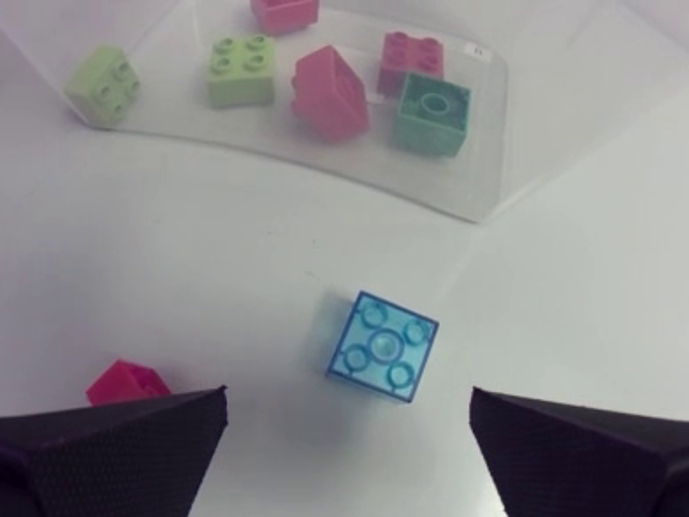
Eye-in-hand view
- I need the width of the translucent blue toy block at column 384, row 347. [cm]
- 3.1 cm wide.
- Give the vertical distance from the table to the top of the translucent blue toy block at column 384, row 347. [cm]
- It reaches 2.0 cm.
